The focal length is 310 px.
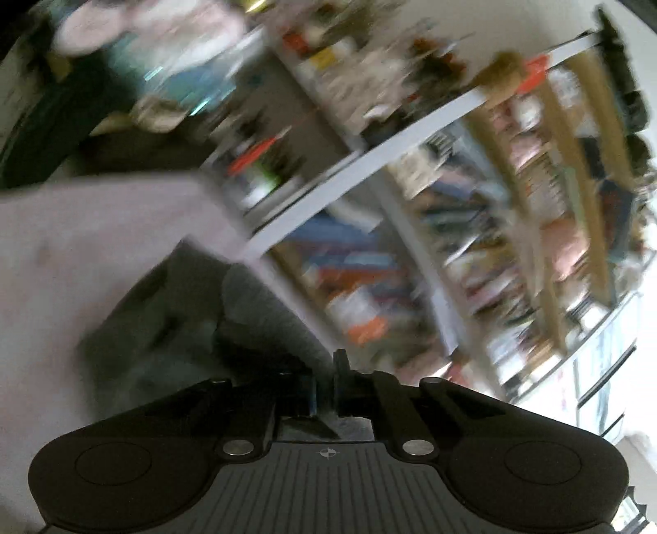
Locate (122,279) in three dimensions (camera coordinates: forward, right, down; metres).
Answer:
(0.218, -0.175, -0.004)

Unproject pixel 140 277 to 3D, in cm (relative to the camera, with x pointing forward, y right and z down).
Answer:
(24.1, -17.2, -0.5)

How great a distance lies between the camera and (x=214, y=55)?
1.189 feet

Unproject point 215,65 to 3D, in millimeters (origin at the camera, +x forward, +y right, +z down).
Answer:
(379, -184, -351)

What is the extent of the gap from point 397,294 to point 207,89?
64.5 cm

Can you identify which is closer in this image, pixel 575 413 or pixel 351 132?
pixel 351 132

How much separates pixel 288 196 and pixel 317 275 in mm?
201

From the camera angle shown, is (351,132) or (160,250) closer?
(160,250)

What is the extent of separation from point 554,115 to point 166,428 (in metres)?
1.026

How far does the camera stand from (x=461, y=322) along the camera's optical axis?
2.838 ft

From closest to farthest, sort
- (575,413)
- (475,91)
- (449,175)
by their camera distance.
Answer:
(475,91), (449,175), (575,413)

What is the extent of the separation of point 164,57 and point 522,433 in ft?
1.543

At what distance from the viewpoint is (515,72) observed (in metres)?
0.469

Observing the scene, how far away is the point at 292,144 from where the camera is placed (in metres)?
0.815

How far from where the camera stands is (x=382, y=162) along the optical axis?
0.588 metres

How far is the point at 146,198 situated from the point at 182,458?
0.363 metres

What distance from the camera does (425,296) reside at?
0.720 meters

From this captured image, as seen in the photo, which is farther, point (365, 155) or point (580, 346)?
point (580, 346)

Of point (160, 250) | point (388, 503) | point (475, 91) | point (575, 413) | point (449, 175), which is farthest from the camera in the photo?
point (575, 413)

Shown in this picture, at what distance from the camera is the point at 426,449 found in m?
0.057

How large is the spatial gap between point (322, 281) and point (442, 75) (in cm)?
68.0

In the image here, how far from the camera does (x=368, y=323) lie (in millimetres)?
749

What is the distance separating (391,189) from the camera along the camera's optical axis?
652mm
